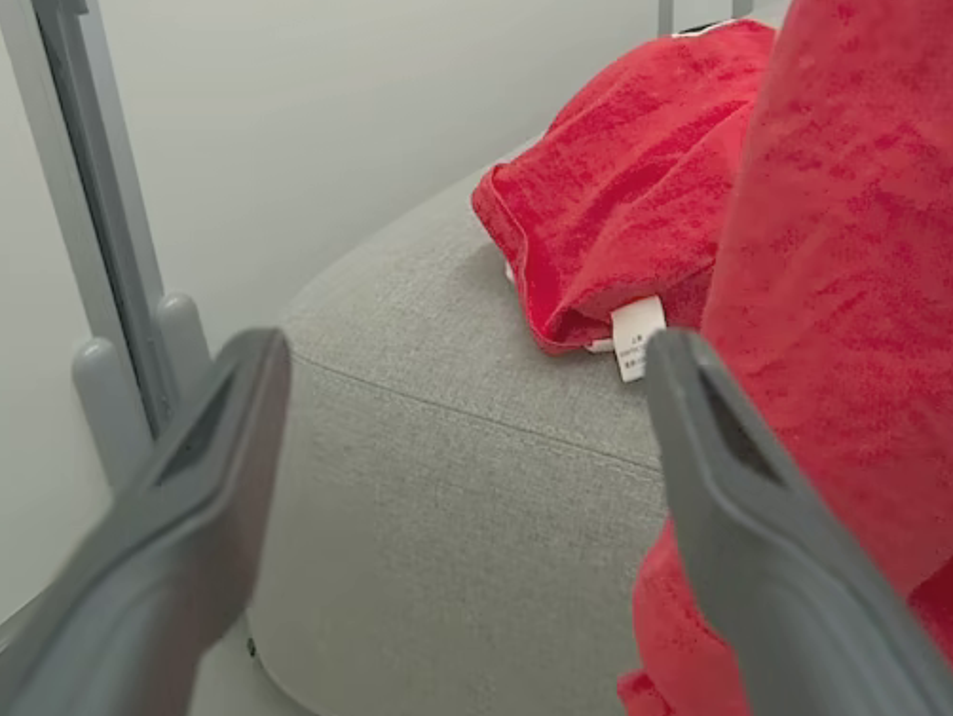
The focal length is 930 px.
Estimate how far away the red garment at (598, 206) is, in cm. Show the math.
Real size ~ 14.9 cm
Endpoints: (559, 354), (643, 45)
Apparent size = sqrt((643 - 559)**2 + (354 - 45)**2) = 320 px
Distance from the camera = focal length * real size / apparent size = 930 * 14.9 / 320 = 43.3 cm
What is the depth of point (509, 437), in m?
0.40
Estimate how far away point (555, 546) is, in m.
0.38
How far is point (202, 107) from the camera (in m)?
0.74
